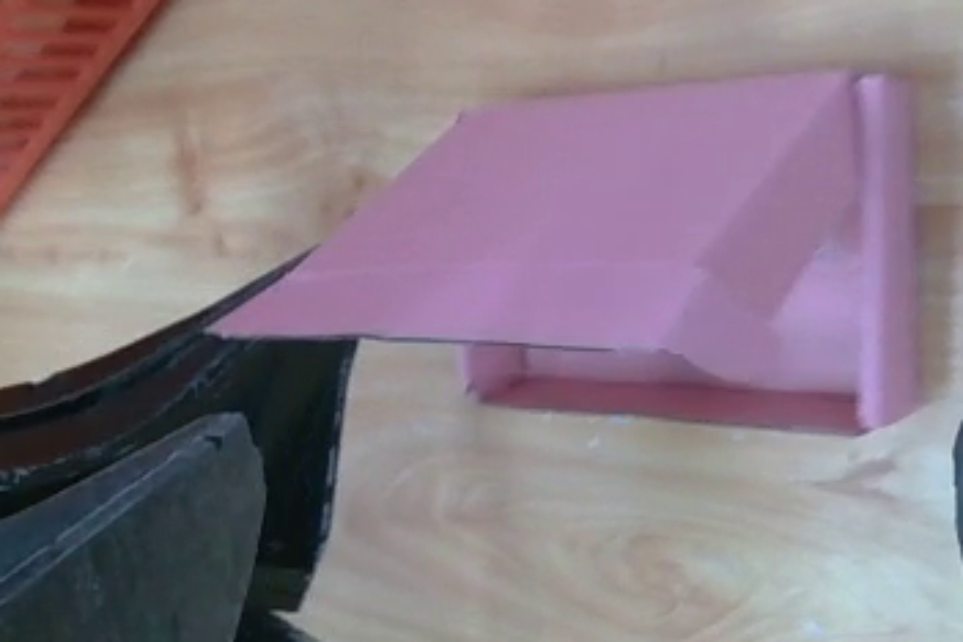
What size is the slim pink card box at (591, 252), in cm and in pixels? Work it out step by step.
Physical span ≈ 14.5 cm
Edges: (316, 252), (914, 252)
Span in pixels = 914 - 316 = 598 px
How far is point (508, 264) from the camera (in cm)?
24.5
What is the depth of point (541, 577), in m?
0.365
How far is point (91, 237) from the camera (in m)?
0.487
